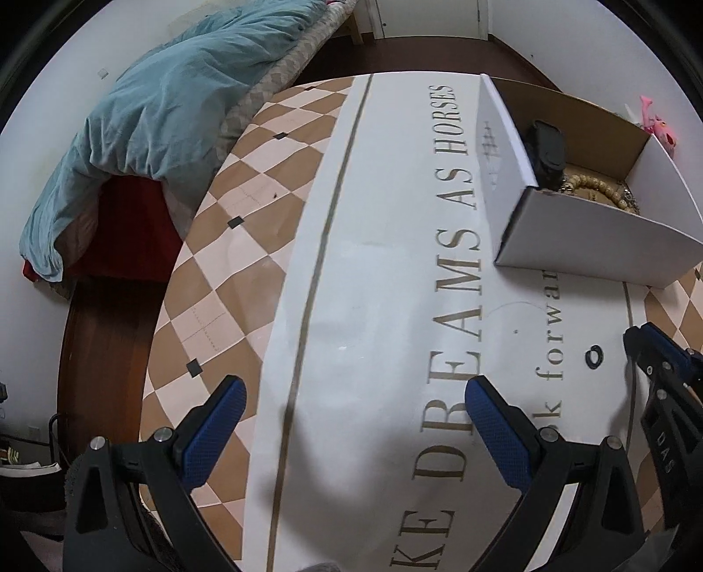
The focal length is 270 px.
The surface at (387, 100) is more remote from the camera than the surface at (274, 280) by 6 centimeters.
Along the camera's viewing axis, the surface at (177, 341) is 18 centimeters out.
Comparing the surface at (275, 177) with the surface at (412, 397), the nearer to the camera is the surface at (412, 397).
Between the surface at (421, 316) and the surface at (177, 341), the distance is 18 centimeters.
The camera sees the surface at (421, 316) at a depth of 15 centimeters.
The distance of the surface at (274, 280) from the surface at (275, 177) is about 11 centimeters.
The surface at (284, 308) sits 17 centimeters from the camera.
